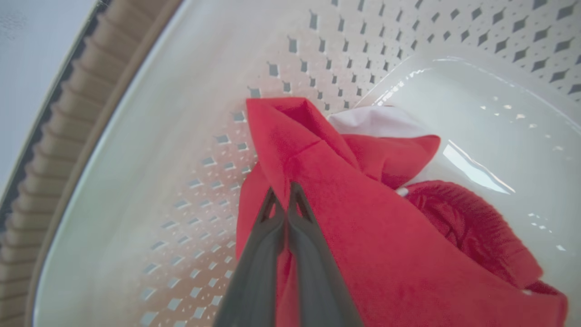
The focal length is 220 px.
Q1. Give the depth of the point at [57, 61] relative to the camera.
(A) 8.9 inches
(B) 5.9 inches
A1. A

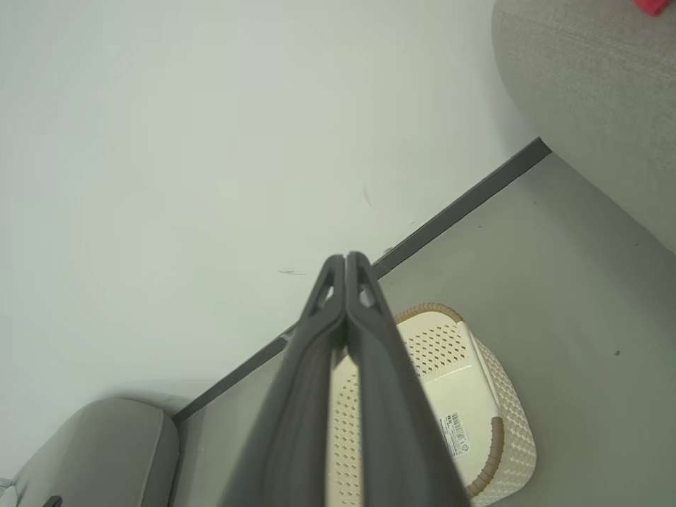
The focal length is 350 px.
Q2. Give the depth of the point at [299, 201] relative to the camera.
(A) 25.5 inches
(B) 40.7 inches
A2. A

